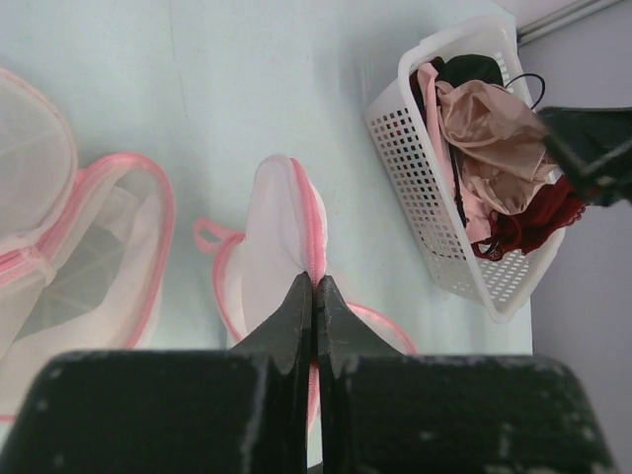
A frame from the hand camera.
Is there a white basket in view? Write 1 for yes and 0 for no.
1
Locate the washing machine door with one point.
No washing machine door in view, so I can't say.
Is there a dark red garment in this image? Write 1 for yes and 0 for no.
1
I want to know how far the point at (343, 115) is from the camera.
47.5 cm.
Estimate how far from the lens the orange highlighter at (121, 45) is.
There isn't an orange highlighter in this view.
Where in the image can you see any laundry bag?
(272, 222)
